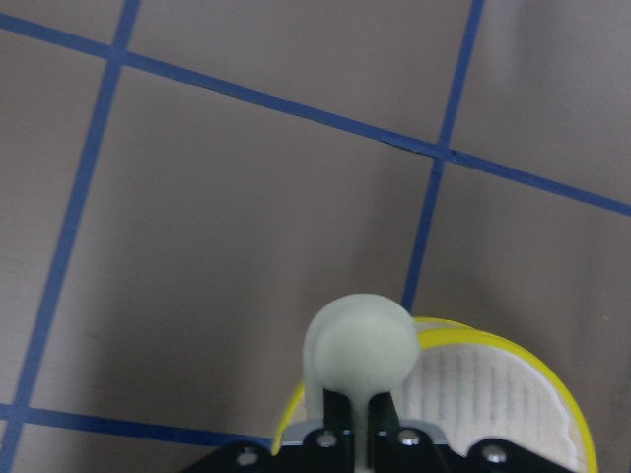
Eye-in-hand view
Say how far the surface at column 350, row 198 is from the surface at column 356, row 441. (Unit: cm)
Somewhere around 22.1 cm.

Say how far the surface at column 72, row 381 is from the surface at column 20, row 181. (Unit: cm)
Somewhere around 13.2 cm.

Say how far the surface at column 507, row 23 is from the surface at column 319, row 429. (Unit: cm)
Somewhere around 37.6 cm.

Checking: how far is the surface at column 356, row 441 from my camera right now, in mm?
The depth is 139 mm.

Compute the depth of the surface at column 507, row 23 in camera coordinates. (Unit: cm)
The surface at column 507, row 23 sits about 37.6 cm away.

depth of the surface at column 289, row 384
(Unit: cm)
Approximately 32.5 cm.

